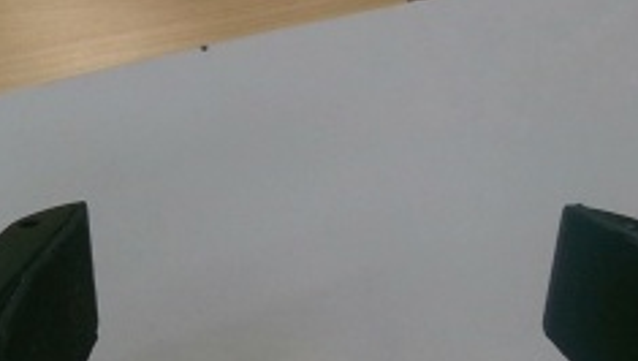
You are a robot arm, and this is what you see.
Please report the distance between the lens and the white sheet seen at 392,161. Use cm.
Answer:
20.5
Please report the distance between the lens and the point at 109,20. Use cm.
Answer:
25.8
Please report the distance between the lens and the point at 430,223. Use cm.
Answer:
19.0
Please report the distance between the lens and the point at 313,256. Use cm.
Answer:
17.3
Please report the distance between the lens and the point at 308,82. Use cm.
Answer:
22.2
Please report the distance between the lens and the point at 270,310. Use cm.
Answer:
15.8
